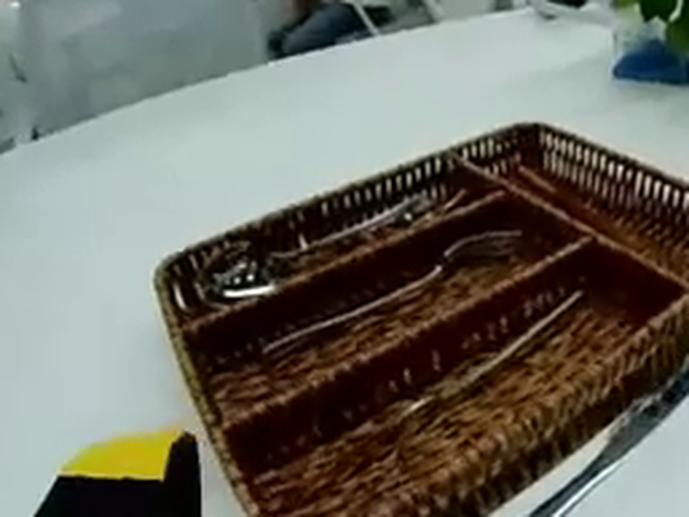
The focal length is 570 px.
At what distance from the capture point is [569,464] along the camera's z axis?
0.846ft

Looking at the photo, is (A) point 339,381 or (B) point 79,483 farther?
(A) point 339,381

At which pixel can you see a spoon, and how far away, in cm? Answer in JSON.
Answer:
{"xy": [247, 279], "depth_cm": 38.3}

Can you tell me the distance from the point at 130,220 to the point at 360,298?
0.313 meters

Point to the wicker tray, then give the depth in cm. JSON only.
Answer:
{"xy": [465, 341], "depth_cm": 31.5}

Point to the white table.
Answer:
(30, 282)

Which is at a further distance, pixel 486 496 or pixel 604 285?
pixel 604 285

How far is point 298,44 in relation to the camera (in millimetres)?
2112

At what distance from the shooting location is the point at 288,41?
2129 mm

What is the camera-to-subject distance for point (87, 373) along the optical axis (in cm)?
38.5

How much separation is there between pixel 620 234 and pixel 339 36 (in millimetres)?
1924

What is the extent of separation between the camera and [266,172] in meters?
0.603

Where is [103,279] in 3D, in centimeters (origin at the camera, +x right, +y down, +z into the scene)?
(-22.3, 2.6, 48.5)

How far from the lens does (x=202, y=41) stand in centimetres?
97.0

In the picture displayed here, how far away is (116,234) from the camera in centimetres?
54.8

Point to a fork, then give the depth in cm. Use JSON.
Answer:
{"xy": [438, 271], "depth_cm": 39.2}

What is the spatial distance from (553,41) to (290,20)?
1909mm

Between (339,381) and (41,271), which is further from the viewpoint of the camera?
(41,271)

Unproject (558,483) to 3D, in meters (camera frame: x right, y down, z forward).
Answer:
(0.097, 0.114, 0.250)

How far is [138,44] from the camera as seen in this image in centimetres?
93.4

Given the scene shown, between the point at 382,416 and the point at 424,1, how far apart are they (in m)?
2.094
